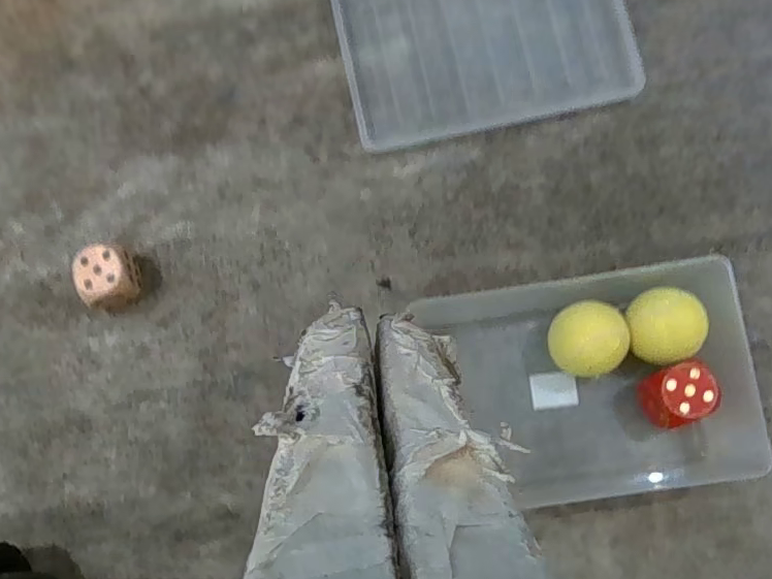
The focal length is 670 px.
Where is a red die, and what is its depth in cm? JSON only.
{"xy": [679, 394], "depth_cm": 54.5}
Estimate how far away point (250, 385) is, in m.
0.632
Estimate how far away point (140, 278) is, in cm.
64.8
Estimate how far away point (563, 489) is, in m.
0.593
